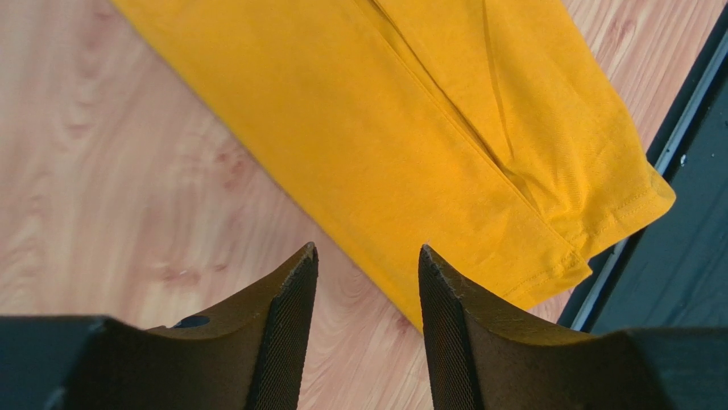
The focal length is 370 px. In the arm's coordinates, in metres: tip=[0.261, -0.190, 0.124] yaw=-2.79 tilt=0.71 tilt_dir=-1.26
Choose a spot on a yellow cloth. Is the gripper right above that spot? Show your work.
Yellow cloth: pixel (428, 114)
Where the gripper would land: (363, 209)
Gap right in the image ≈ 0.044 m
Gap up in the image ≈ 0.065 m
Image right, in the arm's axes = (cos(yaw), sin(yaw)) = (cos(-2.79), sin(-2.79)) = (-0.939, -0.344)
Image up, in the arm's axes = (-sin(yaw), cos(yaw)) = (0.344, -0.939)
Move = gap right × image right + gap up × image up = 0.044 × (-0.939, -0.344) + 0.065 × (0.344, -0.939) = (-0.019, -0.076) m
Target = tip + move = (0.261, -0.190) + (-0.019, -0.076) = (0.242, -0.266) m
Length of the move = √((-0.019)² + (-0.076)²) = 0.078 m
Lined up (within 0.02 m)? 0.078 ≥ 0.02, so no
